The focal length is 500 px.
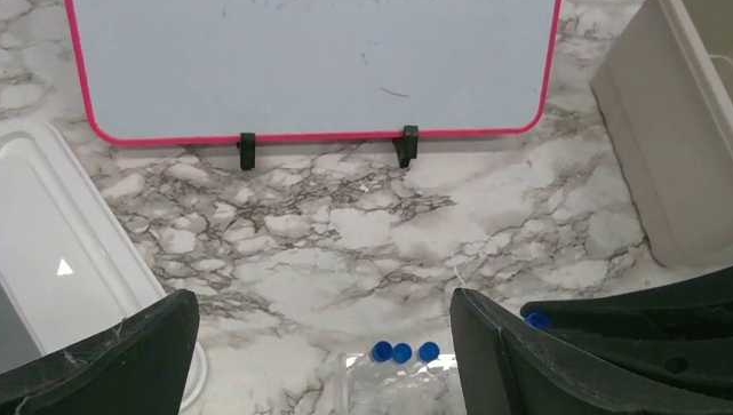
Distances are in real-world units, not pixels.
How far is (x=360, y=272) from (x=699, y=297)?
264mm

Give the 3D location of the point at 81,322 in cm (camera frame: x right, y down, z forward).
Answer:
(-21.1, 8.5, 35.3)

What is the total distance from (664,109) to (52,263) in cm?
55.4

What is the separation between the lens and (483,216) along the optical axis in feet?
1.605

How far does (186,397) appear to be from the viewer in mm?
356

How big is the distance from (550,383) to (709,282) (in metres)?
0.188

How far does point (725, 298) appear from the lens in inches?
8.32

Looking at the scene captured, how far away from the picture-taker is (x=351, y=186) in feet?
1.551

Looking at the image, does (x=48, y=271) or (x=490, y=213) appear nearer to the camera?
(x=48, y=271)

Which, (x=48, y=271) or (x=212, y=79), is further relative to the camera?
(x=212, y=79)

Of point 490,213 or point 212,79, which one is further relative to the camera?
point 490,213

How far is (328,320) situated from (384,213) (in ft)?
0.382

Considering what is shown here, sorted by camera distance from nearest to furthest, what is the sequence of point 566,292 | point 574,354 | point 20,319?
point 574,354, point 20,319, point 566,292

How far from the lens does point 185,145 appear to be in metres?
0.456

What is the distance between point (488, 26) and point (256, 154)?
242mm

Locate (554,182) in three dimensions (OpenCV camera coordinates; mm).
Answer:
(196, -26, 527)

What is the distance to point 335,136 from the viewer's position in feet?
1.512

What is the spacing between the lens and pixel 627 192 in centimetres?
54.2

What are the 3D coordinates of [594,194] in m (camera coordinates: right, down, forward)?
(0.240, -0.013, 0.531)

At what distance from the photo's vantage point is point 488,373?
112 mm

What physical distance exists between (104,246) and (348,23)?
0.273 m

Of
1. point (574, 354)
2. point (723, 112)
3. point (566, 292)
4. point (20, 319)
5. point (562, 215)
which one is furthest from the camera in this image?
point (562, 215)

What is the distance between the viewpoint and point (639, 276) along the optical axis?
0.496m
